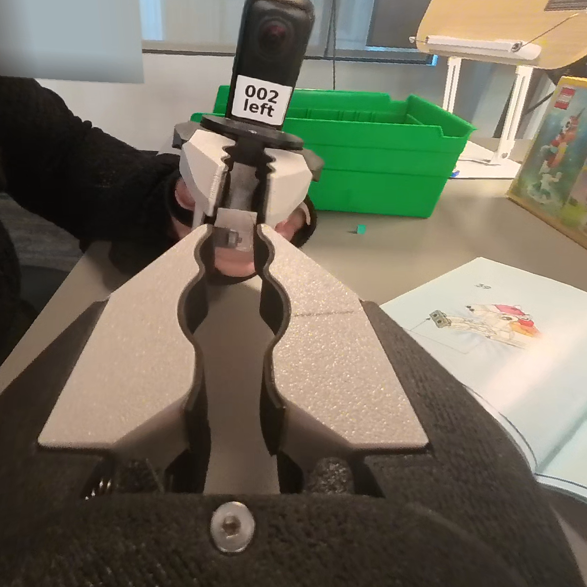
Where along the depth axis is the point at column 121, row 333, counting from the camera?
8.2 centimeters
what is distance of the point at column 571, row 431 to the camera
23.6 centimeters
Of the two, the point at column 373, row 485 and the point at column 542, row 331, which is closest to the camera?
The point at column 373, row 485
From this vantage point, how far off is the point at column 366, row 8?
250.5 centimeters
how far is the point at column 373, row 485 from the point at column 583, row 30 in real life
59.5 centimeters
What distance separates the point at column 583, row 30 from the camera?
45.8 centimeters
